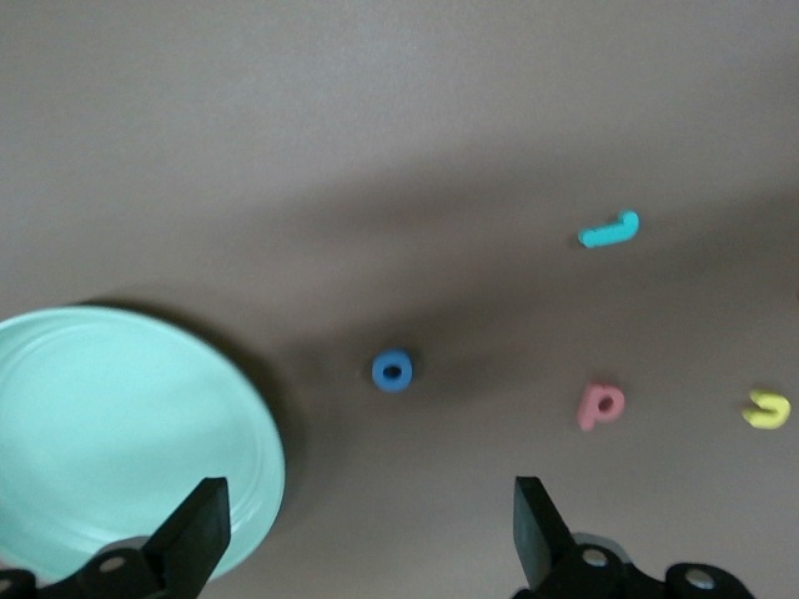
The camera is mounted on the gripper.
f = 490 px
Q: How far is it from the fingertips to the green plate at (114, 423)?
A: 20.7 cm
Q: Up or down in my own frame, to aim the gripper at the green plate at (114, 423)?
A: down
